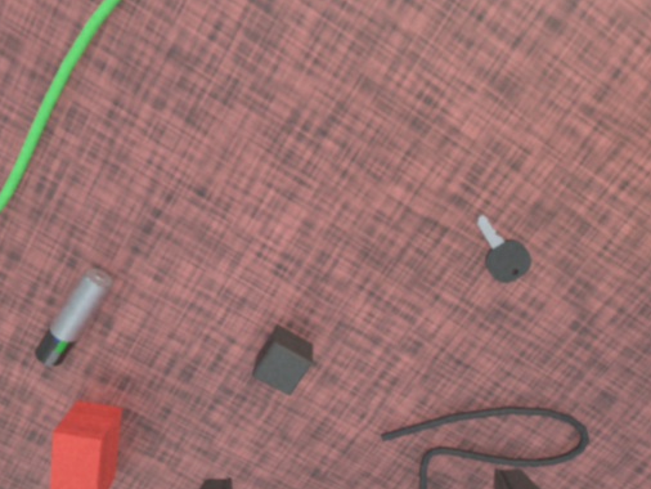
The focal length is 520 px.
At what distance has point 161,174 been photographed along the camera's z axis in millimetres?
299

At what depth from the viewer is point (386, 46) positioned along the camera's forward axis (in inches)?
11.01

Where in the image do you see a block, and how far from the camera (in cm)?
[283,360], 30.5 cm

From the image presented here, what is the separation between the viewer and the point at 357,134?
11.54 inches

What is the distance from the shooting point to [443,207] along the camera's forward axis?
1.005ft

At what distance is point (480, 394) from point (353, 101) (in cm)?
20.7

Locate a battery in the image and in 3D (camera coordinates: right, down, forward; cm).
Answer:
[73,317], at (-15.0, 4.3, 30.5)

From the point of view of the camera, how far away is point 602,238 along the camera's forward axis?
31.3 cm

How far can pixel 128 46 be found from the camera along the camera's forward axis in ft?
0.913

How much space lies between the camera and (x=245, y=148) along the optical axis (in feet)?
0.968

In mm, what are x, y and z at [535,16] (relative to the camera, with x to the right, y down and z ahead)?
(112, -122, 276)

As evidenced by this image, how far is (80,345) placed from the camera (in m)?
0.331

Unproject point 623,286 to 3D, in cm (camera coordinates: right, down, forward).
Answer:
(18.4, 2.6, 32.2)

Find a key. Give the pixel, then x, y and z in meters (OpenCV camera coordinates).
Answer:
[504,255], at (0.108, 0.006, 0.312)

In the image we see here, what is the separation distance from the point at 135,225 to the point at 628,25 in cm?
29.7

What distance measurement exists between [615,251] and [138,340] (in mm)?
302
